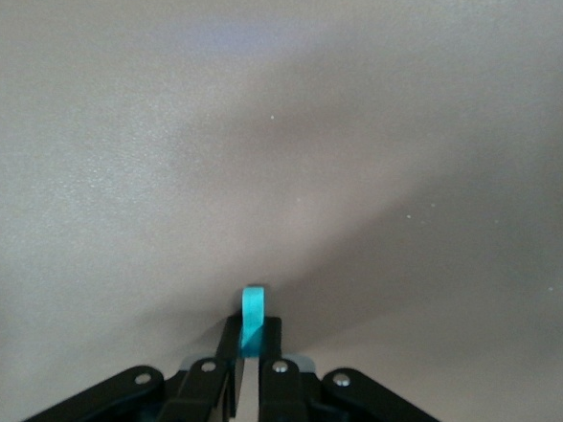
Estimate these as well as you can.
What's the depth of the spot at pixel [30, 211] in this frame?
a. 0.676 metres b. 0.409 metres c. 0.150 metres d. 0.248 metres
c
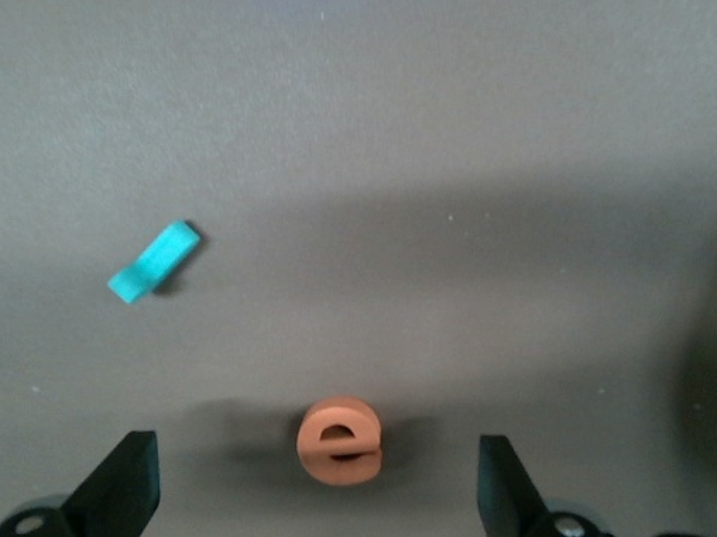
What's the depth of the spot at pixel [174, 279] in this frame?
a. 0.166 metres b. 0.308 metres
a
